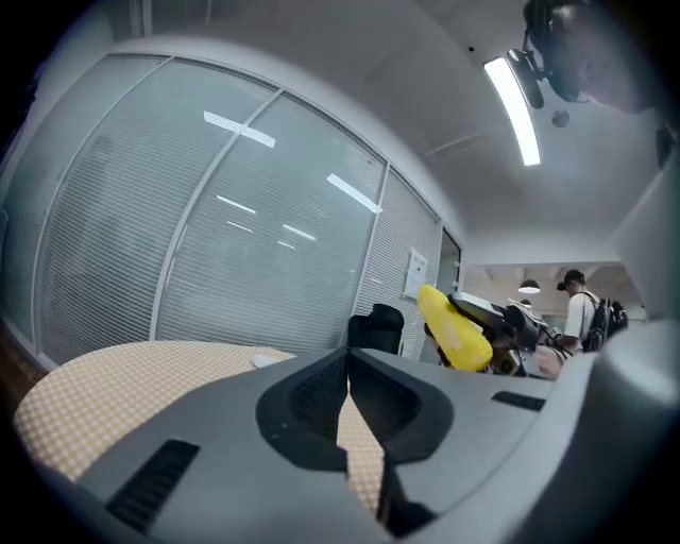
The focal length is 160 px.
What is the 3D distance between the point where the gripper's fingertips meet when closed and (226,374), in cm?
53.2

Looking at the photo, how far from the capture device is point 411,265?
1.439 metres

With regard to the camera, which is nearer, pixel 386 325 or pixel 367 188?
pixel 386 325

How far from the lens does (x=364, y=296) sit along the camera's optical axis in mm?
1137

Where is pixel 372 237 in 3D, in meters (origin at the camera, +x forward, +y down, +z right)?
(1.160, -0.252, 0.234)

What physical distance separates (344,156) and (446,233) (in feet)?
5.821

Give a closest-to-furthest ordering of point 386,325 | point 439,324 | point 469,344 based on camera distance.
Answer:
point 469,344 → point 439,324 → point 386,325

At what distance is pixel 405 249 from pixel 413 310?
61.8 centimetres

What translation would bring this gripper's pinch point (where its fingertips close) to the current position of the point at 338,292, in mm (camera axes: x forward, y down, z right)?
(911, 83, -23)

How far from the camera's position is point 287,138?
0.812 meters

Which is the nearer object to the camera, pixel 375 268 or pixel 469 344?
pixel 469 344

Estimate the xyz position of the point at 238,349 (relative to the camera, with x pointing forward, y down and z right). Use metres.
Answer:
(0.587, 0.336, -0.442)

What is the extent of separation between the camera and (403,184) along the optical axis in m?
1.418

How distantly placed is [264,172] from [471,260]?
299.1cm

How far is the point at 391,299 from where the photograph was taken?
129.8 cm

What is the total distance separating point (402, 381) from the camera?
0.063 metres

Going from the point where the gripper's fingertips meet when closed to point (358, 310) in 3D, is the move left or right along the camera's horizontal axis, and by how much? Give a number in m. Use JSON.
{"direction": "right", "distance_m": 0.117}

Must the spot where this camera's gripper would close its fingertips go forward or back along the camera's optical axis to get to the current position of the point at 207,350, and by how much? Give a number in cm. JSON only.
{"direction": "forward", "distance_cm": 36.3}

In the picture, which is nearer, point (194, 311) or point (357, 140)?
point (194, 311)

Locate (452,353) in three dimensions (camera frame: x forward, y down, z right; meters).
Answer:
(0.151, 0.094, 0.128)

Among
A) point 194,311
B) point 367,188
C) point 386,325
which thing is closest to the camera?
point 194,311

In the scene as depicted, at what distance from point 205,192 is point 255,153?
1.157 feet

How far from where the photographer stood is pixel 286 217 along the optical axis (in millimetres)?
835

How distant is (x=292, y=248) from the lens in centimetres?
85.9

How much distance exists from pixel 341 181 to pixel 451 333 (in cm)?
112.5

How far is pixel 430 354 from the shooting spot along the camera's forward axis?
2070 mm

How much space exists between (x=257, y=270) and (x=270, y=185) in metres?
0.470
